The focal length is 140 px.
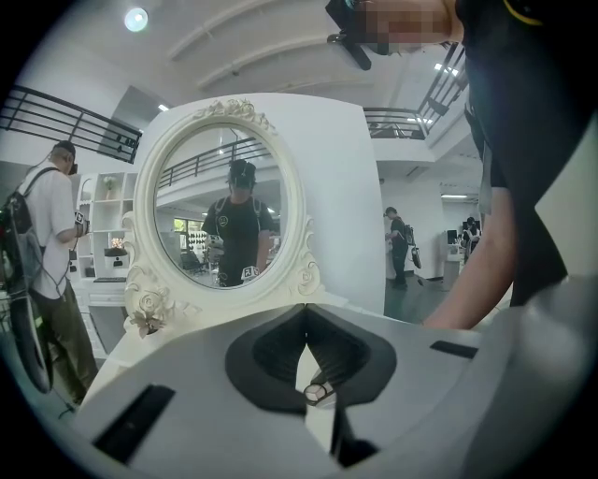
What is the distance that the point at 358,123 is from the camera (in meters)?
0.66

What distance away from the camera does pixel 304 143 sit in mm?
724

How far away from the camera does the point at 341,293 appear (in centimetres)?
68.0

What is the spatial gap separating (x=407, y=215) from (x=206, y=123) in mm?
3300

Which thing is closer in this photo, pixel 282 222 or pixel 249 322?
pixel 249 322

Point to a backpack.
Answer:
(16, 241)

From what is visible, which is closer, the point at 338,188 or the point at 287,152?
the point at 287,152

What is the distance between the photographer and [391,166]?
2.17 meters

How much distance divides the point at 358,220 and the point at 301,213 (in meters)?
0.32

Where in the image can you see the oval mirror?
[219,205]

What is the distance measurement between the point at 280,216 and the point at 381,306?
0.69 metres

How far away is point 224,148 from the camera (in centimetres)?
42.7

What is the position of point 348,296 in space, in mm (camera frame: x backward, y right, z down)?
(-674, 246, 303)

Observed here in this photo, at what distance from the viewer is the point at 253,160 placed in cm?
48.0

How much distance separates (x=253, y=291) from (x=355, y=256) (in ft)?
1.62

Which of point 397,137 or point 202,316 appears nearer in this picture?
point 202,316

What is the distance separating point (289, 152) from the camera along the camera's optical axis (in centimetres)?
50.0

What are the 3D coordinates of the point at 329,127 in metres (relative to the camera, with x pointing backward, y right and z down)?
(-0.696, 0.171, -0.643)

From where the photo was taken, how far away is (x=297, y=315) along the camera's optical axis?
94 mm
